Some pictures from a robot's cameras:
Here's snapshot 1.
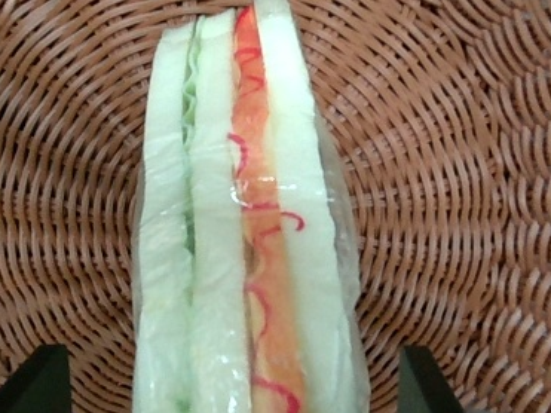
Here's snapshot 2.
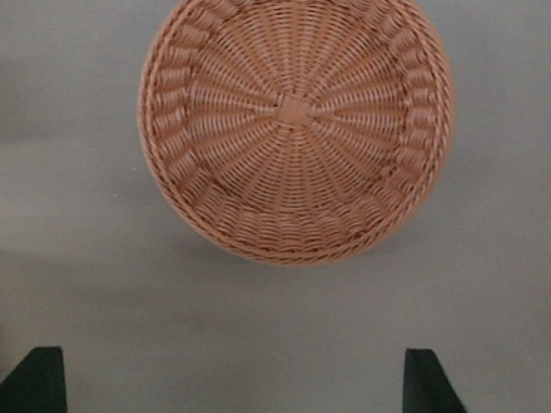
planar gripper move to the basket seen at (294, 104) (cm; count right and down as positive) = [+3, -5]
